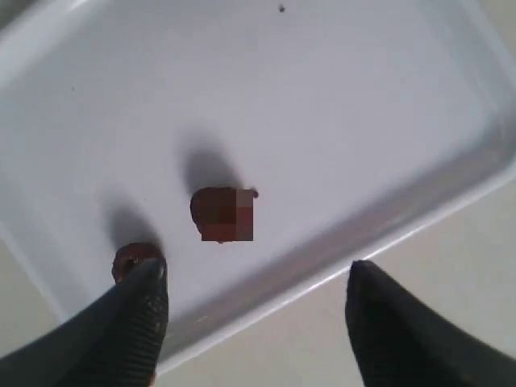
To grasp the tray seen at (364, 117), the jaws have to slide right.
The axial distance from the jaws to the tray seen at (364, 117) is 8.8 cm.
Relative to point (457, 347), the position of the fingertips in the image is higher.
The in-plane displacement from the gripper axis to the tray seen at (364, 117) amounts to 5.4 cm to the right and 3.2 cm up.
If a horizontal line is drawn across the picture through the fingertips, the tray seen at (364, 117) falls above it.
